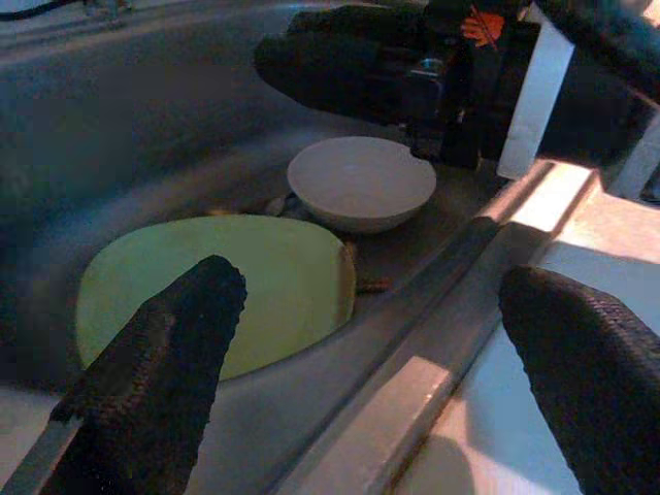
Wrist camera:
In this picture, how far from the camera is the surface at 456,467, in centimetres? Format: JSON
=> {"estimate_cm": 10.4}
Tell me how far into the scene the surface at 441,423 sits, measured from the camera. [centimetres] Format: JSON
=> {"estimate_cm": 11.2}
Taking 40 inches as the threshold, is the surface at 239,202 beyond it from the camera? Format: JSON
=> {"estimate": false}
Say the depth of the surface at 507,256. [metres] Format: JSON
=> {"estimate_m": 0.151}
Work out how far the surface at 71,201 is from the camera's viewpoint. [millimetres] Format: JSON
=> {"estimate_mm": 380}
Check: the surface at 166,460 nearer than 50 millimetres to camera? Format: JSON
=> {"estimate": false}
